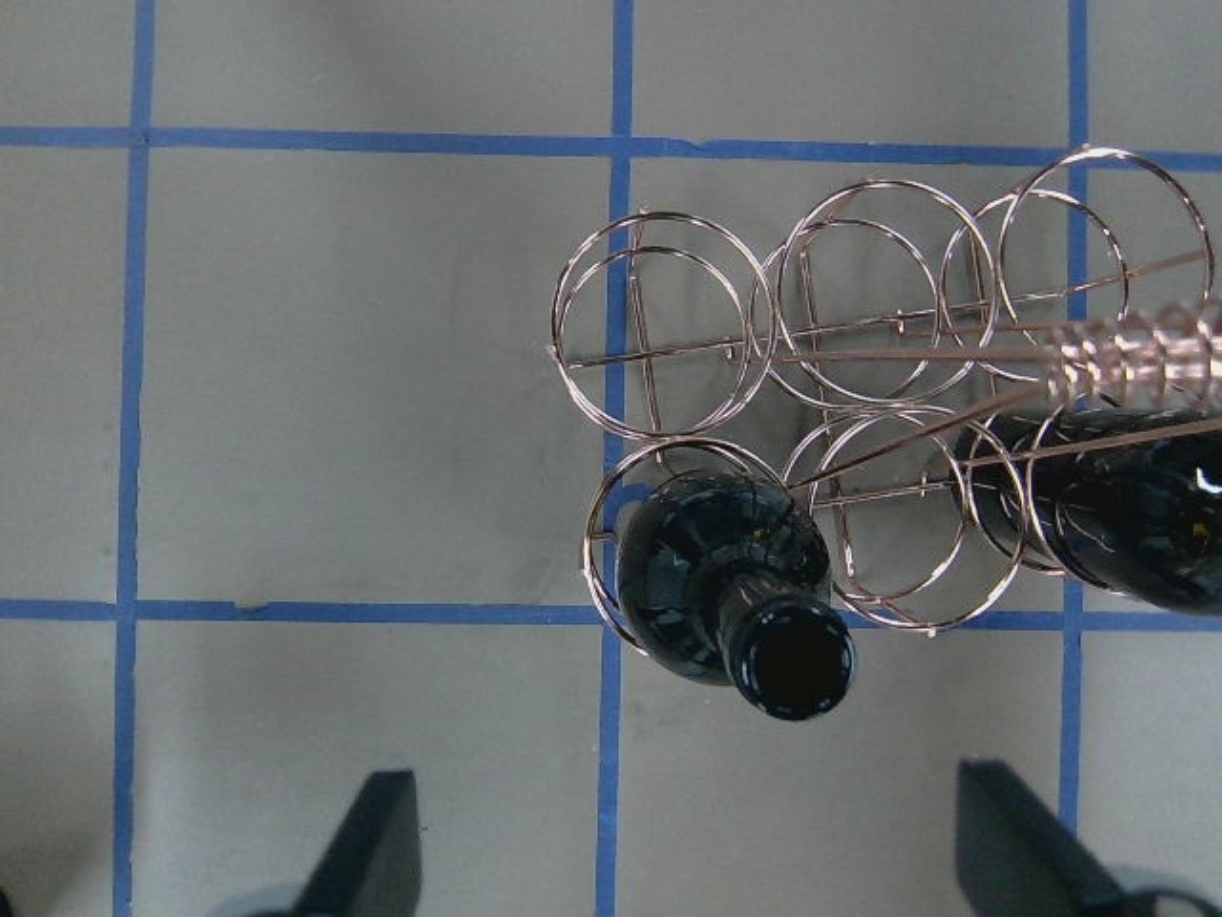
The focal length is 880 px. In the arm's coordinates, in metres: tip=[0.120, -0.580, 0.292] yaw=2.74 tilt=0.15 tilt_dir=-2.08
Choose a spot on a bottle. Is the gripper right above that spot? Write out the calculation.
Bottle: pixel (722, 568)
Going straight down, the gripper lands at: (647, 658)
Offset right in the picture ≈ 0.020 m
Offset up in the picture ≈ 0.031 m
Picture right, in the arm's axes = (cos(yaw), sin(yaw)) = (cos(2.74), sin(2.74)) = (-0.920, 0.391)
Picture up, in the arm's axes = (-sin(yaw), cos(yaw)) = (-0.391, -0.920)
Move = offset right × picture right + offset up × picture up = 0.020 × (-0.920, 0.391) + 0.031 × (-0.391, -0.920) = (-0.031, -0.021) m
Goal = tip + move = (0.120, -0.580) + (-0.031, -0.021) = (0.089, -0.601) m
Length of the move = √((-0.031)² + (-0.021)²) = 0.037 m
Lined up (within 0.02 m)? 0.037 ≥ 0.02, so no
